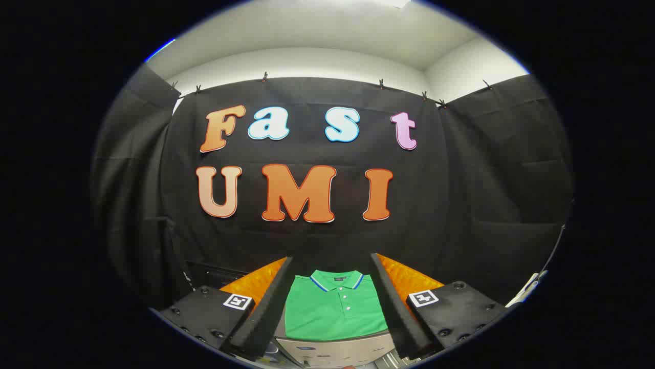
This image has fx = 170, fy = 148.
Prompt: Of the spot at pixel column 304, row 128 and the spot at pixel column 444, row 223, which sits deeper in the scene? Tell me briefly.
Response: It's the spot at pixel column 444, row 223.

Prompt: Please tell me the depth of the spot at pixel column 403, row 149 as seen from the camera. Measure in centimetres. Tell me briefly.
Response: Looks like 77.8 cm.

Prompt: Taking depth into account, what's the distance between the spot at pixel column 460, row 238 and the spot at pixel column 444, row 223 in centimetres? Tell me briefly.
Response: approx 16.0 cm

Prompt: Straight-line distance, the spot at pixel column 403, row 149 to the spot at pixel column 406, row 117 in centimetres? Tell me briefly.
Response: ~23.1 cm

